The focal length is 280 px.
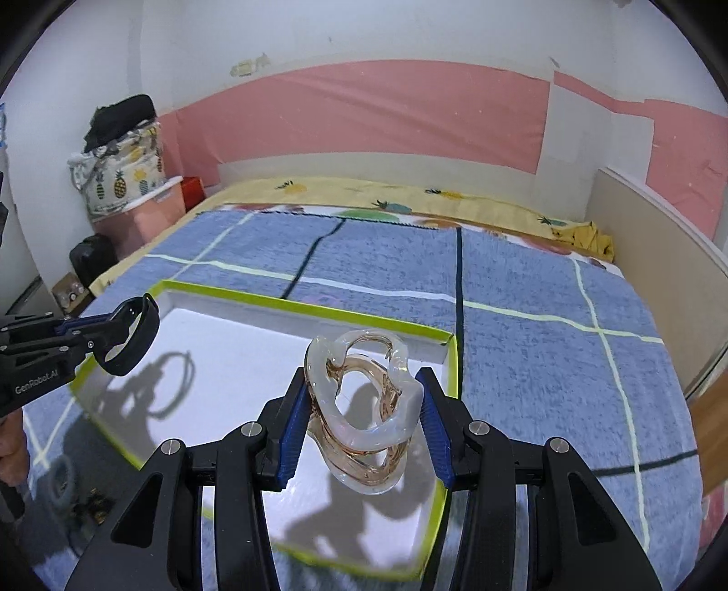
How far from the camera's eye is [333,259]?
0.973 feet

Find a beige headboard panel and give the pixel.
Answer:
(660, 254)

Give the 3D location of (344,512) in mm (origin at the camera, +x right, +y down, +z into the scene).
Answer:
(-10, 111, 120)

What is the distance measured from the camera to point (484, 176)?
108.3cm

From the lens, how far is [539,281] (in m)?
0.27

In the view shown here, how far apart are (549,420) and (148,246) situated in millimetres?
1379

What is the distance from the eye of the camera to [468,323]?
0.23m

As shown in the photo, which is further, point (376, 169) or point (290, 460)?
point (376, 169)

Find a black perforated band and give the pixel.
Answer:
[132, 336]

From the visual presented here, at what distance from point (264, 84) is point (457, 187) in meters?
1.11

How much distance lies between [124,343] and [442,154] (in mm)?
1282

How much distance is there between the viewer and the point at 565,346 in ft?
0.68

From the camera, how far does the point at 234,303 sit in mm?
223

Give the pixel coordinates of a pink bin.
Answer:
(161, 214)

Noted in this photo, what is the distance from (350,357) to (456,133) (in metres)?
1.24

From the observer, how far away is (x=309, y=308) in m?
0.20

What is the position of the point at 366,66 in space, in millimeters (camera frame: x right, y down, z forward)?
(16, -1044, 892)

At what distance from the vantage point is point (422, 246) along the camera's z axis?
31.0cm

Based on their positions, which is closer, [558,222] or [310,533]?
[310,533]

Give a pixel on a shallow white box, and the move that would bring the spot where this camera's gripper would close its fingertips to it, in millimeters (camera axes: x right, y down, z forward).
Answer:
(219, 364), offset (-113, 9, 66)

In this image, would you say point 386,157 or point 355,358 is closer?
point 355,358
